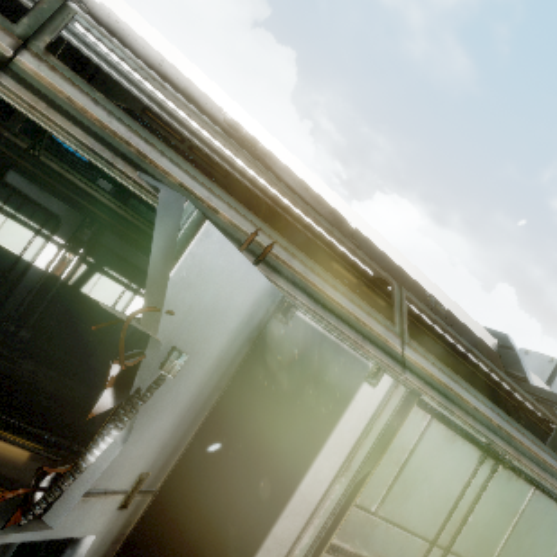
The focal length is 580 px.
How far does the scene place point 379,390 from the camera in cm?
469

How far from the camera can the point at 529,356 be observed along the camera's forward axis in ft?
56.9

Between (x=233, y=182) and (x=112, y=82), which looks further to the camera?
(x=233, y=182)

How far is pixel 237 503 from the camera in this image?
4311 mm

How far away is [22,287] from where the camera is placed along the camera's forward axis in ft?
37.3

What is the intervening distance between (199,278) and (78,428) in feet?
25.0

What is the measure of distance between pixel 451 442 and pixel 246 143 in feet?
12.9

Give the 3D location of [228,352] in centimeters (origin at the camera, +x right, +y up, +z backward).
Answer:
(-31, -50, -386)

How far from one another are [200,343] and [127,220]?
7655 millimetres

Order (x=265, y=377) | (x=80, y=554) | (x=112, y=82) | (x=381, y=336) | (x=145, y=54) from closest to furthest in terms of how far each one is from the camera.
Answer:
(x=80, y=554) → (x=265, y=377) → (x=381, y=336) → (x=145, y=54) → (x=112, y=82)

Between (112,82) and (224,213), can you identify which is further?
(112,82)

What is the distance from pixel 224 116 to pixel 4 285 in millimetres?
6580

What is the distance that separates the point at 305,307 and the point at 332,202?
3392mm

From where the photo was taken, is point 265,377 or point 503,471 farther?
point 503,471

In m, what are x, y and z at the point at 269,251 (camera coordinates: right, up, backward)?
(-0.04, 0.18, -4.30)

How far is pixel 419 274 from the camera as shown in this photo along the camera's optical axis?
833 centimetres

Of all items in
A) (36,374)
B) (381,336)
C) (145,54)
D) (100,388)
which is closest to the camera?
(381,336)

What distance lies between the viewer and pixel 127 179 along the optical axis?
12.8ft

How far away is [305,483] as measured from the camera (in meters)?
4.53

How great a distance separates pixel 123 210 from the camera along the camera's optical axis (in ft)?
34.9

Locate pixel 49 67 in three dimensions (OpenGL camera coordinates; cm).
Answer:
(-136, 127, -398)

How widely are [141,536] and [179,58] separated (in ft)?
16.2

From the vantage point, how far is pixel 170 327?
3.21 m
